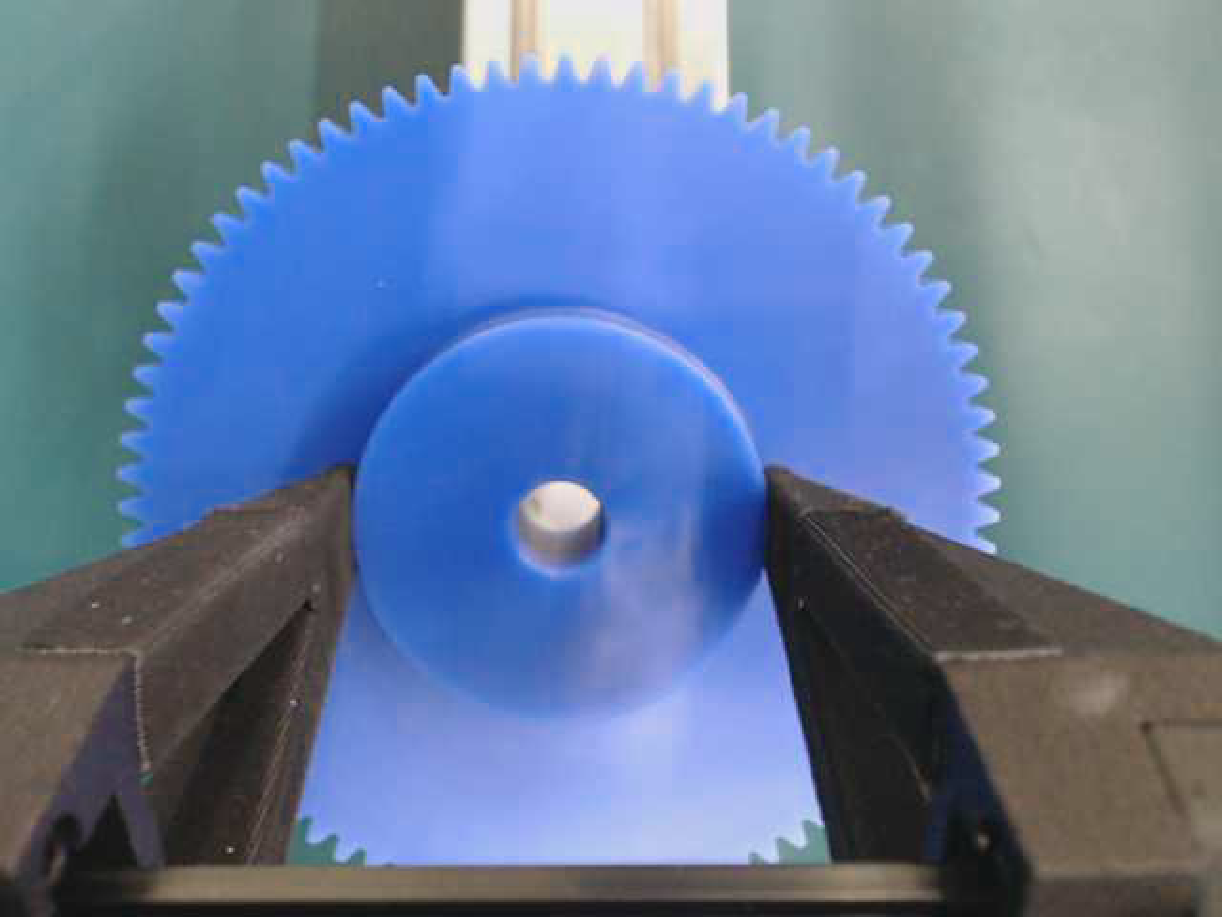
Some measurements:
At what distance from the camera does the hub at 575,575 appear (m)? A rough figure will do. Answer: 0.16 m
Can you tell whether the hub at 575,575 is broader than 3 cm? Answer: yes
